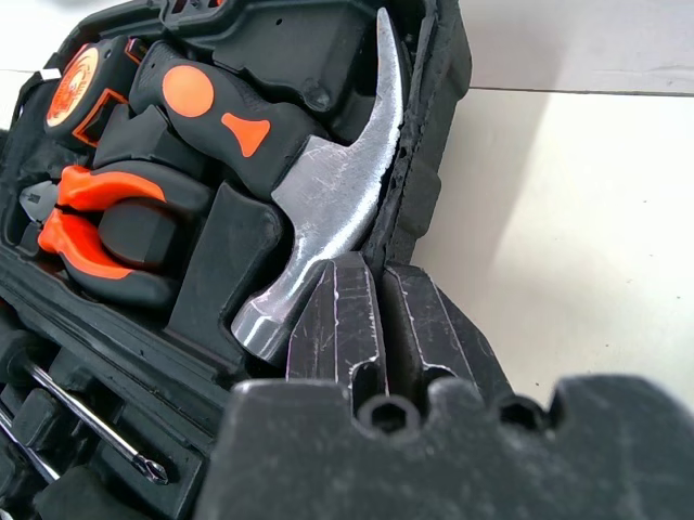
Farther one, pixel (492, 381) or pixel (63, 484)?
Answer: Pixel (63, 484)
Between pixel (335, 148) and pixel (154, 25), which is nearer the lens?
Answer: Pixel (335, 148)
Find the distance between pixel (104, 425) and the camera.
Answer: 13.8 cm
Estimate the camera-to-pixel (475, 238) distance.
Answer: 12.3 cm
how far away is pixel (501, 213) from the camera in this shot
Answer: 12.3 cm
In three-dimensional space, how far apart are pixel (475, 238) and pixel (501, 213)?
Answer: 1.0 cm
